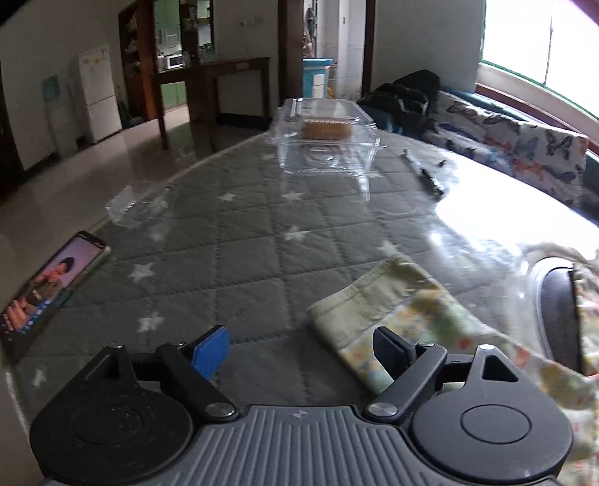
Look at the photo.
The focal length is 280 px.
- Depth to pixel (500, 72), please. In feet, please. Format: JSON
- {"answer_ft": 4.8}
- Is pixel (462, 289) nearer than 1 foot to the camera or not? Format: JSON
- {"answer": true}
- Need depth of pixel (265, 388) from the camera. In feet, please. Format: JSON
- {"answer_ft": 0.5}
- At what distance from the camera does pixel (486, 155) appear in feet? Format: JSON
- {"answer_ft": 4.1}
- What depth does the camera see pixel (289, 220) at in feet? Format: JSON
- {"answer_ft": 0.9}
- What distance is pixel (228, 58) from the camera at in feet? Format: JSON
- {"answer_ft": 7.0}
